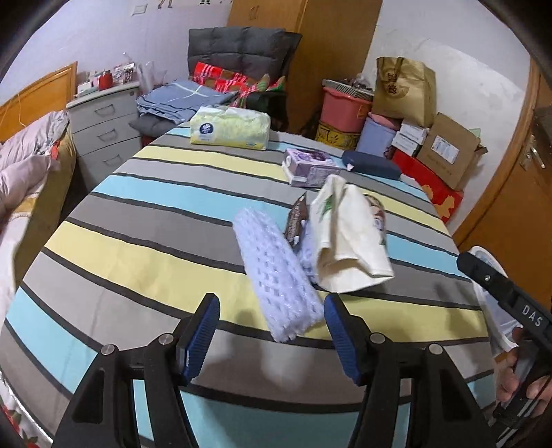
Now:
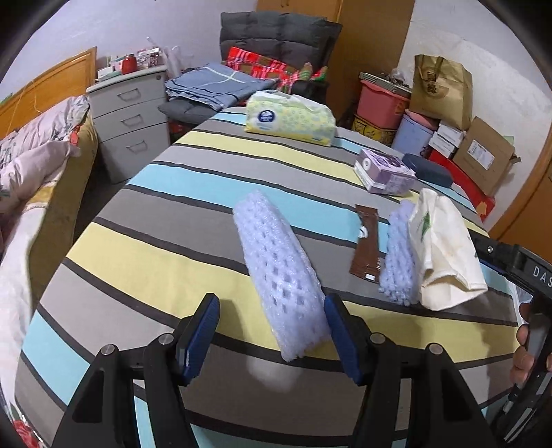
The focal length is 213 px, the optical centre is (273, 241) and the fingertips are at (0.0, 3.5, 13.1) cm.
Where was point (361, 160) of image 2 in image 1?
[285, 158]
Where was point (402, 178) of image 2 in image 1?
[324, 170]
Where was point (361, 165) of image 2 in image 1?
[285, 162]
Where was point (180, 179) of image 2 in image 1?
[130, 186]
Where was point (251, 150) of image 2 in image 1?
[190, 159]
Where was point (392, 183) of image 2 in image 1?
[313, 175]
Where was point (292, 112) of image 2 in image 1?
[227, 123]
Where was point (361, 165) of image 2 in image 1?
[285, 163]
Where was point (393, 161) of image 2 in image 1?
[318, 156]
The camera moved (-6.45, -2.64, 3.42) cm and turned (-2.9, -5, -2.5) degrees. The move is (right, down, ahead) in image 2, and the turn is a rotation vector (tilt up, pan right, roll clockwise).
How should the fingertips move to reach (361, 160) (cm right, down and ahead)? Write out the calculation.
Match in image 1: (285, 158)
Lens distortion: too large to triangulate
Depth by eye ≈ 24.2 cm
Right of the camera ≈ 11.2 cm
Down from the camera ≈ -10.4 cm
Offset = (right, down, depth) - fingertips = (11.2, -10.4, 24.2) - (0.0, 3.5, 13.1) = (11.2, -13.9, 11.1) cm
Between the fingers? no
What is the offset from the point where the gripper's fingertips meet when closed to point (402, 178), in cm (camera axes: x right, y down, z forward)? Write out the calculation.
Match in image 1: (324, 170)
Lens distortion: too large to triangulate
Depth by eye ≈ 22.1 cm
Right of the camera ≈ 16.0 cm
Down from the camera ≈ -7.9 cm
Offset = (right, down, depth) - fingertips = (16.0, -7.9, 22.1) - (0.0, 3.5, 13.1) = (16.0, -11.4, 9.0) cm
Between the fingers? no
